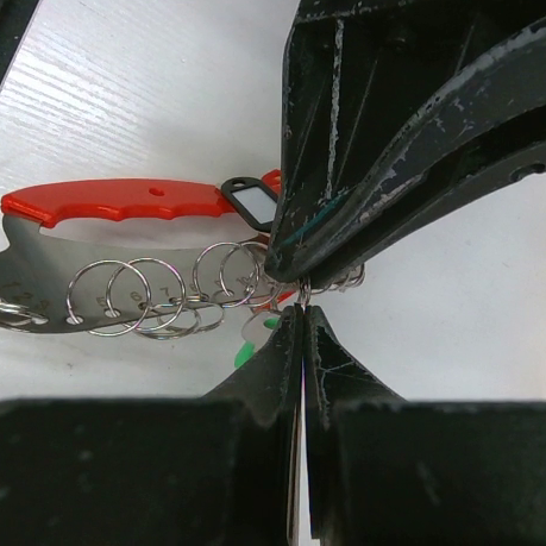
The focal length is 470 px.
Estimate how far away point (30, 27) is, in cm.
19.1
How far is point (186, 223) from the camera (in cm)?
22.6
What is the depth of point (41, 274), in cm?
14.0
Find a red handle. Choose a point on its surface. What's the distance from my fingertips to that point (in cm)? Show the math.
Where the fingertips would meet: at (304, 314), depth ≈ 14.9 cm
Red handle: at (108, 201), depth ≈ 17.2 cm
Ahead = object depth - fingertip depth = 17.2 - 14.9 = 2.3 cm
Right of the fingertips ≈ -7.3 cm
Down from the fingertips ≈ -3.9 cm
Distance = √(ahead² + right² + down²) = √(2.3² + (-7.3)² + (-3.9)²) = 8.6 cm
